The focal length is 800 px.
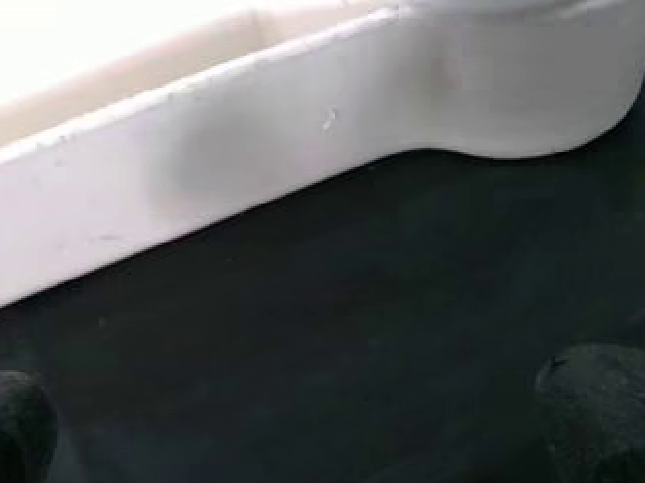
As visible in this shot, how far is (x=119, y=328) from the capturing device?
0.178 metres

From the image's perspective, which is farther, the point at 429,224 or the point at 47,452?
the point at 429,224

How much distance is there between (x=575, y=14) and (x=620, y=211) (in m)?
0.045

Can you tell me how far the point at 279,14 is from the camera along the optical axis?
19.6cm

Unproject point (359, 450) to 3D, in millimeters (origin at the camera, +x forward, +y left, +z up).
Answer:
(155, -7, -41)

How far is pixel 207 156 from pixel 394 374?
0.062 meters

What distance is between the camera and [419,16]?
0.169 metres

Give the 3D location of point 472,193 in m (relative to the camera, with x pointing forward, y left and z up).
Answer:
(0.194, -0.035, 0.011)

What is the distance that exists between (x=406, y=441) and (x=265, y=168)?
2.73 inches

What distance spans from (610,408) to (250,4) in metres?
0.145

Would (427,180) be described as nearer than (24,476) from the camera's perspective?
No

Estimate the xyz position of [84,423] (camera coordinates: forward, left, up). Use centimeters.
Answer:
(16.2, 5.0, -3.9)

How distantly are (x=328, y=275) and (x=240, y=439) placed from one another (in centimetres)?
4.4

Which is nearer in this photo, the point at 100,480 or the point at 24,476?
the point at 24,476

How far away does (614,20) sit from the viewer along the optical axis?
173 mm

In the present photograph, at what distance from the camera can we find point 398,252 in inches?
7.28

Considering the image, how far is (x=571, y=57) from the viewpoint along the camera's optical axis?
0.582 feet

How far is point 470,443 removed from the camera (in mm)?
154

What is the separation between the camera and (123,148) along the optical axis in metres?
0.164

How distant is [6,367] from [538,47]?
13.5 centimetres

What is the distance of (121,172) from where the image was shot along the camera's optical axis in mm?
168
